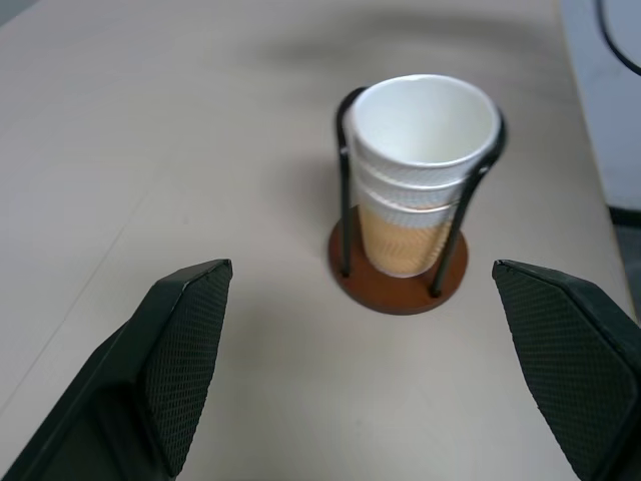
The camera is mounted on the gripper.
Pixel (582, 184) further away than pixel (372, 343)? (Y/N) Answer: Y
From the camera, how far is pixel (621, 446)? Use centimeters. Answer: The camera is 6.0 cm from pixel (621, 446).
How far off is pixel (409, 464) from pixel (390, 212)? Use centimeters. Answer: 14.6 cm or so.
Distance from camera: which is greater, pixel (95, 300) or pixel (409, 464)? Answer: Pixel (95, 300) lies farther out.
Is pixel (438, 448) more than 10 cm from where the picture was taken? (Y/N) Answer: Y
Let me check the distance from pixel (372, 343) to pixel (95, 300). Use centimeters. Answer: Approximately 21.4 cm.
